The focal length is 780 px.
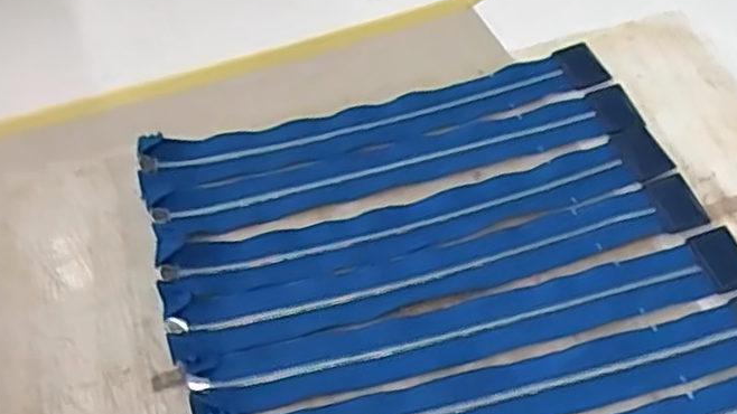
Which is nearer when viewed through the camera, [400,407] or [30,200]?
[400,407]

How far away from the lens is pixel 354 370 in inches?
14.99

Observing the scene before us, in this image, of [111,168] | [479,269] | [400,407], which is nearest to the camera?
[400,407]

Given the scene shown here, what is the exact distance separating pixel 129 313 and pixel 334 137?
0.157 m

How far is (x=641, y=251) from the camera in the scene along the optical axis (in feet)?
1.374

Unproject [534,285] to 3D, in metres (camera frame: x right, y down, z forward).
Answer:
(0.088, 0.042, 0.408)

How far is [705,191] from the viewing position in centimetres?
44.5

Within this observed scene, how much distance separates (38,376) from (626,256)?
0.305 m

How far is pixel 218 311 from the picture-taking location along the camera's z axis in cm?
40.2

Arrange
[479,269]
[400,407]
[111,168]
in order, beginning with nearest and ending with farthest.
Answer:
[400,407] → [479,269] → [111,168]

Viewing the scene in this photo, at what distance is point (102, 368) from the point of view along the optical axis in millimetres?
384

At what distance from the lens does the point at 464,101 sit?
1.610ft

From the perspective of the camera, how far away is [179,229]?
428 millimetres

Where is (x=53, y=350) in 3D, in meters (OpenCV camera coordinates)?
(-0.155, 0.071, 0.390)

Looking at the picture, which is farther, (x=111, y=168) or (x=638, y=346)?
(x=111, y=168)

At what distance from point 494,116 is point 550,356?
0.538 feet

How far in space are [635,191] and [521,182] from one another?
0.215 ft

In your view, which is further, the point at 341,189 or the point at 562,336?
the point at 341,189

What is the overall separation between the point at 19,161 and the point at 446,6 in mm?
296

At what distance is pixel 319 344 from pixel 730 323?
209mm

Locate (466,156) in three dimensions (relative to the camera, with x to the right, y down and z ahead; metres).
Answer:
(0.059, -0.030, 0.464)

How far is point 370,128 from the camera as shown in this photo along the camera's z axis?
0.479m

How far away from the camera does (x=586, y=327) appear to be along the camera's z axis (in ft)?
1.284
